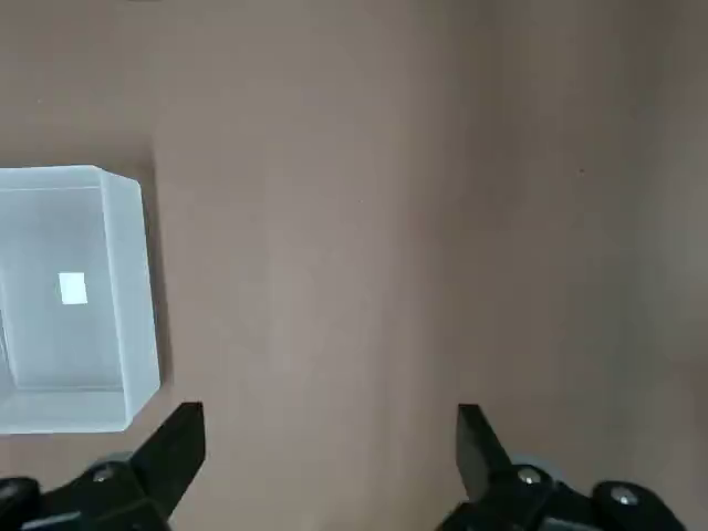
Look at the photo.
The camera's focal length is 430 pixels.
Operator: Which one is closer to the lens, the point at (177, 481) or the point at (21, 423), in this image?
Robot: The point at (177, 481)
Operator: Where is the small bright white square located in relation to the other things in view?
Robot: The small bright white square appears within the whitish plastic container.
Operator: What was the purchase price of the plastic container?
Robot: The photo cannot show its price.
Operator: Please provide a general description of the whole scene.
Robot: A whitish, open plastic container rests on a plain brownish surface at the left, partly cut off by the edge of the view. Two black gripper fingers with visible screws extend into the view from the bottom. The rest of the surface is largely empty.
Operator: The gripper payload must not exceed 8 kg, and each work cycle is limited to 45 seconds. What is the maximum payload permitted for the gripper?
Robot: The maximum permitted payload is 8 kg.
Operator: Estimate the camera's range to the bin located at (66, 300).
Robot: 0.615 m
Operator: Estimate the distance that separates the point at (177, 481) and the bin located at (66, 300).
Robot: 0.616 m
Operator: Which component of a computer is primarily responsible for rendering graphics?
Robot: The graphics processing unit (GPU).
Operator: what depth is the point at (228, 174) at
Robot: 0.587 m
